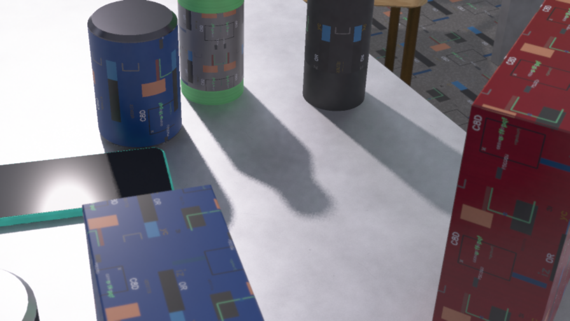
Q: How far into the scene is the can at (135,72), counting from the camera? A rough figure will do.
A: 71 cm
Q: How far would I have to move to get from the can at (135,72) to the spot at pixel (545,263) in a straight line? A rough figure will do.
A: 38 cm
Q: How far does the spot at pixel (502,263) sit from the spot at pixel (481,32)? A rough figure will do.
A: 247 cm
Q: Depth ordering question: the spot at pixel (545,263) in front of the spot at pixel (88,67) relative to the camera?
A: Yes
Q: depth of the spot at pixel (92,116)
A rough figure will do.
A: 80 cm
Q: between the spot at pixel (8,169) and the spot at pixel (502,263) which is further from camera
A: The spot at pixel (8,169)
